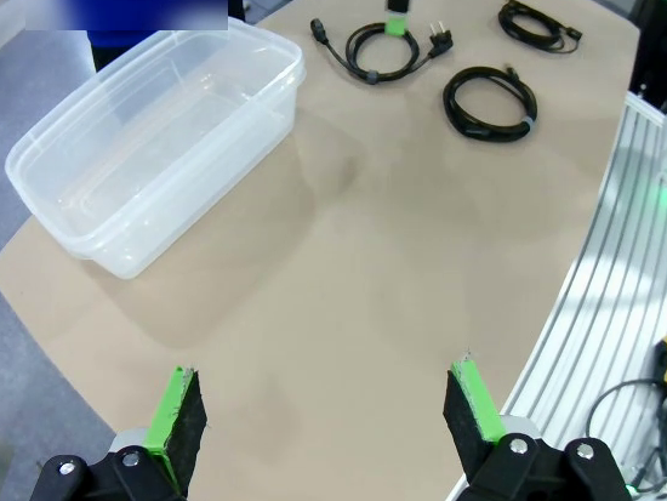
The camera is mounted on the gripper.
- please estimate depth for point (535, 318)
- 0.434 m
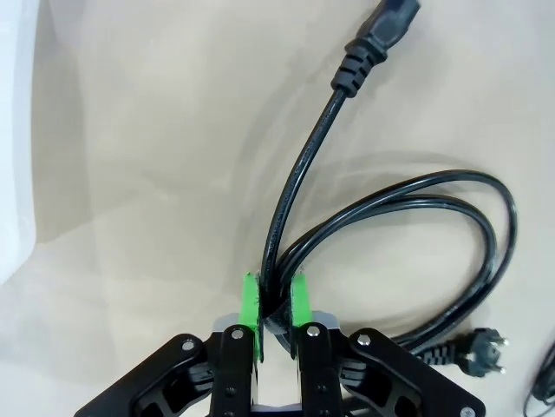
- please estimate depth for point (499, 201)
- 0.162 m
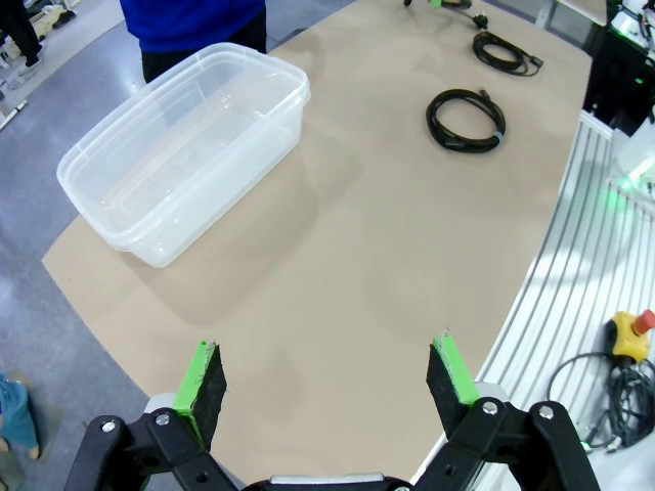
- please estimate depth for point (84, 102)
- 1.970 m
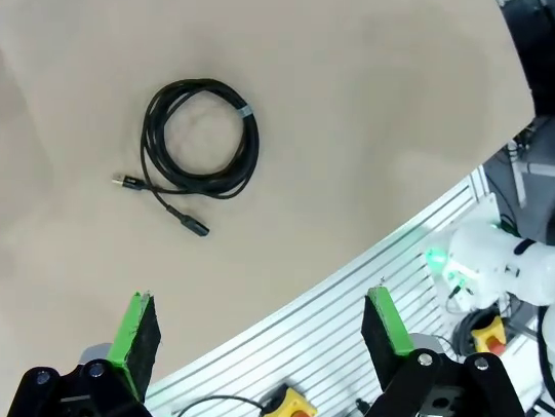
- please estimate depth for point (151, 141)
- 0.389 m
